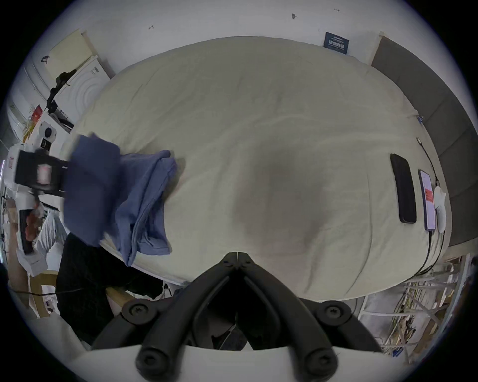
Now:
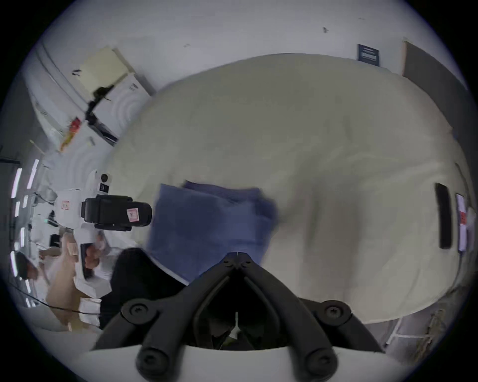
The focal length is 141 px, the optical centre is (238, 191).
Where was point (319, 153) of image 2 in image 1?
[240, 115]
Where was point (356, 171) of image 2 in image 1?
[280, 130]
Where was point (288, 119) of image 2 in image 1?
[218, 88]
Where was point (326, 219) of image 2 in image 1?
[236, 176]
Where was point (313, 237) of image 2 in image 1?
[221, 196]
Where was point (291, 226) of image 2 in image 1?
[198, 184]
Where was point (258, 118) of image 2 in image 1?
[190, 89]
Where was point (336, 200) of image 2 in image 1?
[251, 157]
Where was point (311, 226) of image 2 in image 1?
[219, 184]
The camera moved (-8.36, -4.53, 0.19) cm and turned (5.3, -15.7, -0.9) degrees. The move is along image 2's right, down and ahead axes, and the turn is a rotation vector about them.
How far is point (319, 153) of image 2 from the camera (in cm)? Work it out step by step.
In image 1: (240, 115)
Lens distortion: too large to triangulate
Estimated depth ≈ 23.5 cm
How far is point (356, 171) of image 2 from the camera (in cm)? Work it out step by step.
In image 1: (280, 130)
Lens distortion: too large to triangulate
Estimated depth ≈ 19.4 cm
